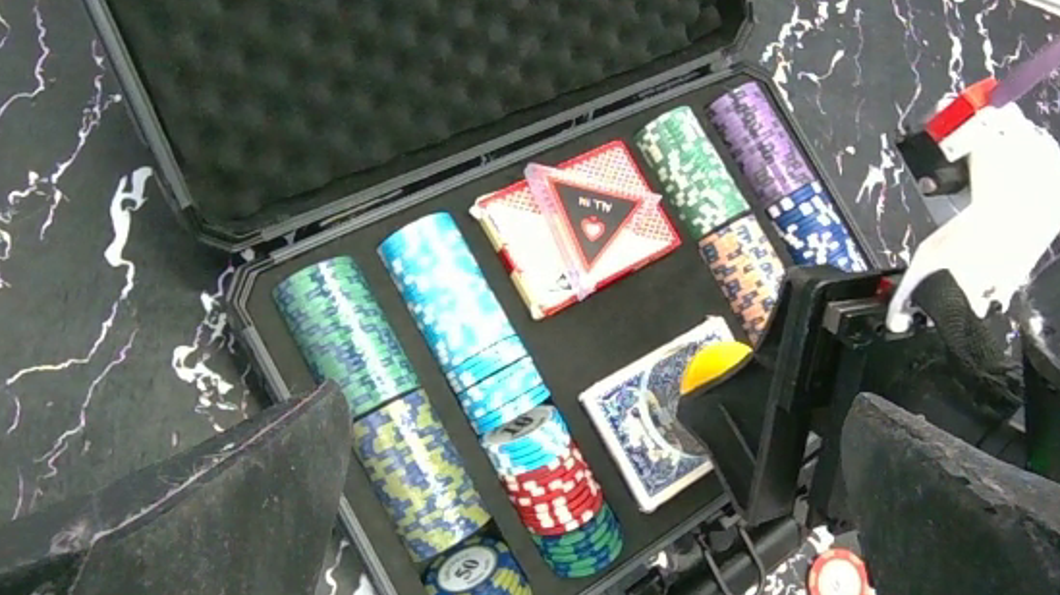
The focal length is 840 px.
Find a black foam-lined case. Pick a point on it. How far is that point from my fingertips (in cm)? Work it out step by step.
Where the fingertips would meet: at (589, 407), depth ≈ 14.9 cm
Black foam-lined case: at (404, 14), depth ≈ 39.3 cm
Ahead = object depth - fingertip depth = 39.3 - 14.9 = 24.4 cm
Right of the fingertips ≈ -9.1 cm
Down from the fingertips ≈ -15.6 cm
Distance = √(ahead² + right² + down²) = √(24.4² + (-9.1)² + (-15.6)²) = 30.4 cm
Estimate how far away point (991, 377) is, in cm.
26.7
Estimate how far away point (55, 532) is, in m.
0.082
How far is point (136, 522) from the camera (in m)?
0.085
